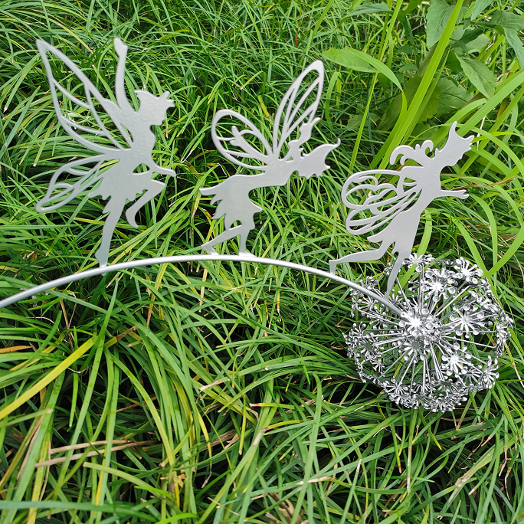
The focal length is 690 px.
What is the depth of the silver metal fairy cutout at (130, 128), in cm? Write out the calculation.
Edge pixels: (37, 41), (104, 265)
Physical size ≈ 12.1 cm
Size in pixels = √((104 - 37)² + (265 - 41)²) = 234 px
Depth = focal length × physical size / size in pixels = 690 × 12.1 / 234 = 35.7 cm
